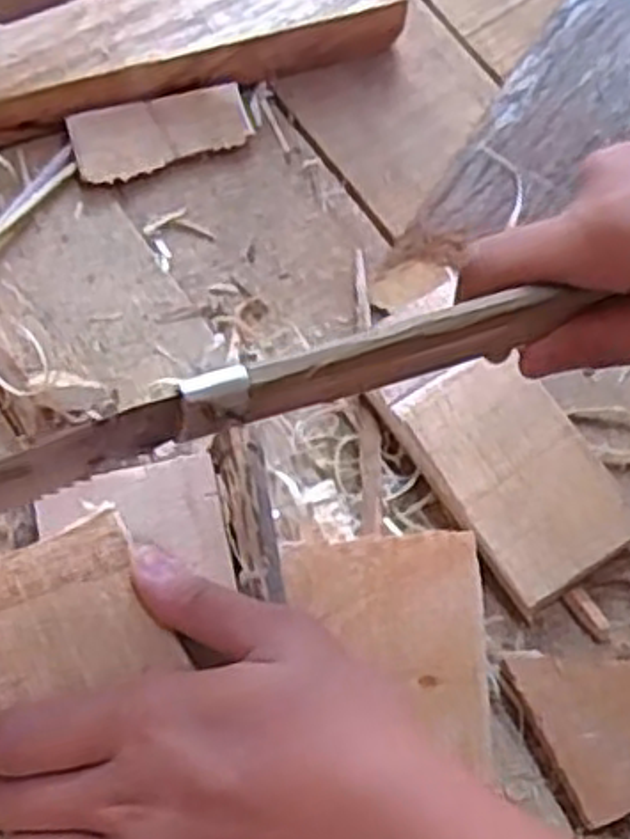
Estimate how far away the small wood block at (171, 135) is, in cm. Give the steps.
Endpoints: (72, 154), (249, 118)
True size ≈ 8.2 cm
Size in pixels = √((249 − 72)² + (154 − 118)²) = 181 px
Focal length ≈ 1020 px
Distance = focal length × true size ÷ size in pixels = 1020 × 8.2 ÷ 181 = 46.2 cm
